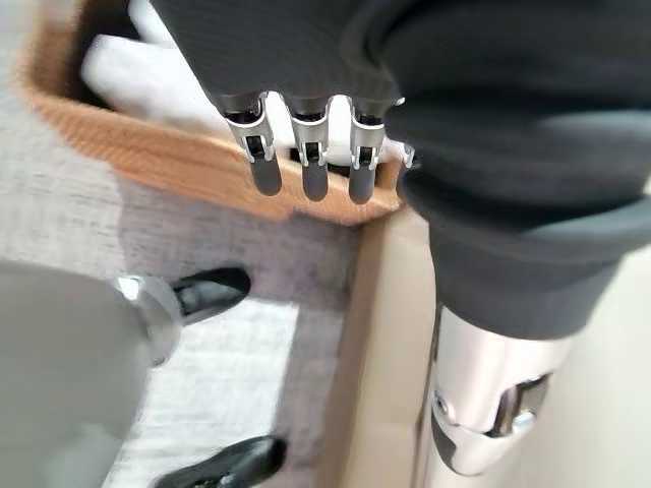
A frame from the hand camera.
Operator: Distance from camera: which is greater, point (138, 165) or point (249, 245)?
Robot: Point (249, 245), by depth.
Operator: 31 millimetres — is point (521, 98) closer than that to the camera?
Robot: no
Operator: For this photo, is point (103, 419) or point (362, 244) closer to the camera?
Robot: Looks like point (103, 419).
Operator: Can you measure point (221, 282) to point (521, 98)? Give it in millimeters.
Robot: I get 502 millimetres.
